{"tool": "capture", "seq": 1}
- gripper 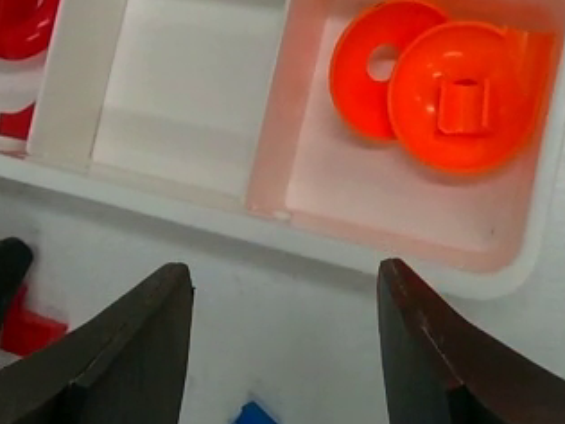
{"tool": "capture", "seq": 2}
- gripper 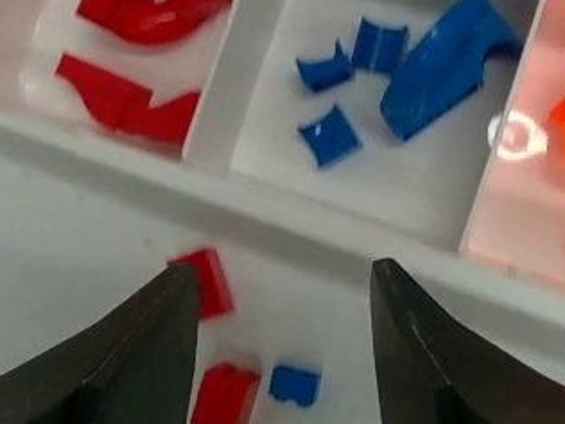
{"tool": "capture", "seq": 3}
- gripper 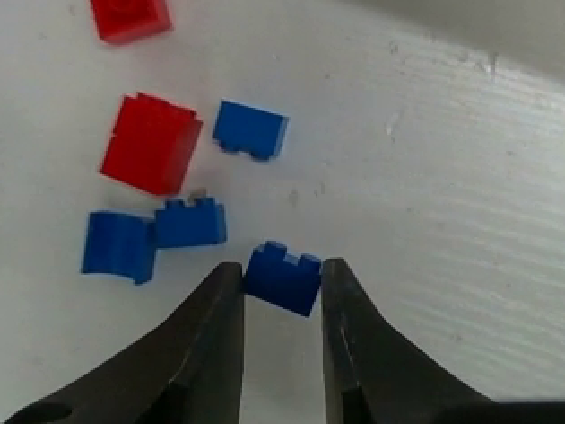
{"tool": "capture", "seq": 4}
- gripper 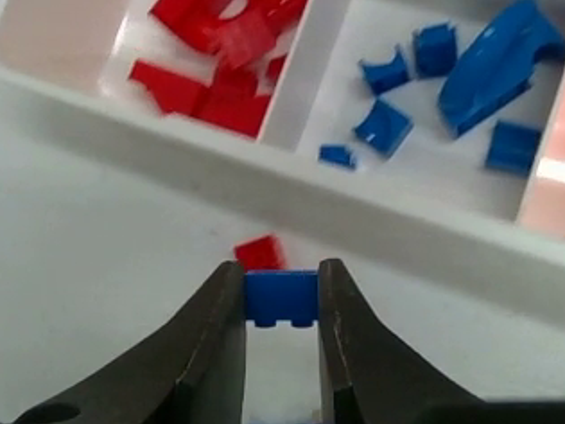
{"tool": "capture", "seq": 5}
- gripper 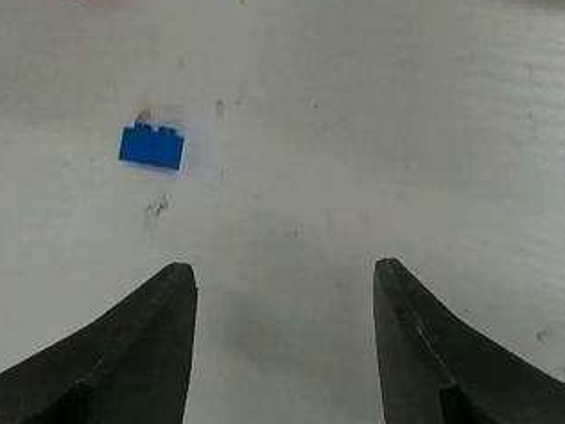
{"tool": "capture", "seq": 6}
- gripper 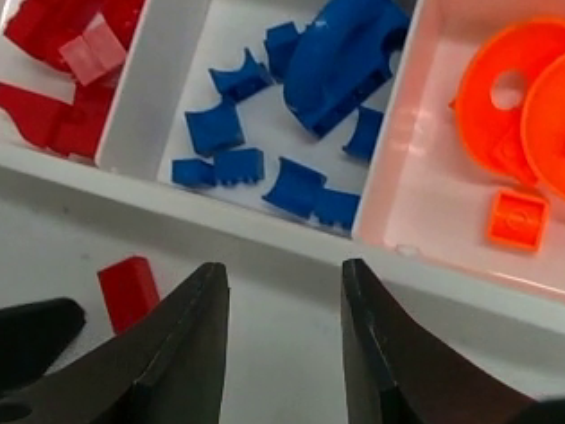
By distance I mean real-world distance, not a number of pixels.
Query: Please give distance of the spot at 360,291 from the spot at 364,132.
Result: 11.8 centimetres.
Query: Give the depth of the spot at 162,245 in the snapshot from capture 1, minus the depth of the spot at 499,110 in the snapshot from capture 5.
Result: 10.9 centimetres.
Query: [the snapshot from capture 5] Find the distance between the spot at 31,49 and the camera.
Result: 22.1 centimetres.
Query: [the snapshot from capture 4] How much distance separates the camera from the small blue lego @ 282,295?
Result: 14.6 centimetres.
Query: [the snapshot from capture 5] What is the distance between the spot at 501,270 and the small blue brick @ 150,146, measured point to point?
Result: 10.1 centimetres.
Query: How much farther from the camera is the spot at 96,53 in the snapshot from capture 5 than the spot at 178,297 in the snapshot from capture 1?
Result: 7.8 centimetres.
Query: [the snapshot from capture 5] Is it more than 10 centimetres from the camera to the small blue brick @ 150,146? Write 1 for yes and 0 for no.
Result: 1
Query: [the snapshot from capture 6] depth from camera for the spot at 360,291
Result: 12.0 centimetres.
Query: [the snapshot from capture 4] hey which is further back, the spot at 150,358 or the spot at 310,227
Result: The spot at 310,227.
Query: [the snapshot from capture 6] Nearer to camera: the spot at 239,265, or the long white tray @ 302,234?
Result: The long white tray @ 302,234.
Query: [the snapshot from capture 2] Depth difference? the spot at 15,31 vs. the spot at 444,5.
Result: 3.8 centimetres.
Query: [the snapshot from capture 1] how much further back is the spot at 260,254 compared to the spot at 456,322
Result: 16.2 centimetres.
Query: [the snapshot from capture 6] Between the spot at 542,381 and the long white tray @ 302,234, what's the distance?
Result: 9.4 centimetres.
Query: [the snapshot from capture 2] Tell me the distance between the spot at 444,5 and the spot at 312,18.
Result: 4.5 centimetres.
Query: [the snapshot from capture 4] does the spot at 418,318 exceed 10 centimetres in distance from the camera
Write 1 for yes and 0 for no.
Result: 1
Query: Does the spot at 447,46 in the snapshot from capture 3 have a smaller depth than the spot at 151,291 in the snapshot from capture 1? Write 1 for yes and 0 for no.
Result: 0
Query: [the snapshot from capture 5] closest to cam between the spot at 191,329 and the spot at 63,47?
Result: The spot at 191,329.
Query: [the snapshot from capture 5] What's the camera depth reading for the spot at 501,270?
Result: 17.3 centimetres.
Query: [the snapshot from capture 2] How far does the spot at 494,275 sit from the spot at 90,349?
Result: 10.5 centimetres.
